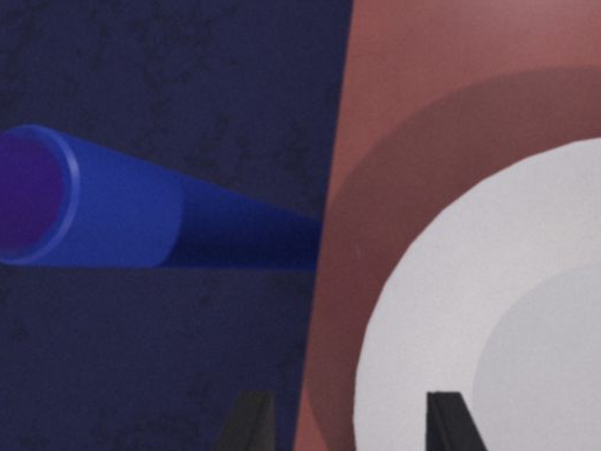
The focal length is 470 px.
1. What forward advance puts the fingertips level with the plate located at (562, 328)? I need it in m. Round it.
0.10 meters
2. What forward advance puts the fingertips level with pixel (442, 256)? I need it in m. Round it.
0.10 meters
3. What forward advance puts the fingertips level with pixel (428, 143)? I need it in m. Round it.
0.14 meters
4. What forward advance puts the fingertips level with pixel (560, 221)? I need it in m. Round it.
0.10 meters
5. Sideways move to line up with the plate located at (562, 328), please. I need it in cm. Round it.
right 10 centimeters
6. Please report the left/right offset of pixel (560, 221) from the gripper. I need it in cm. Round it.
right 10 centimeters
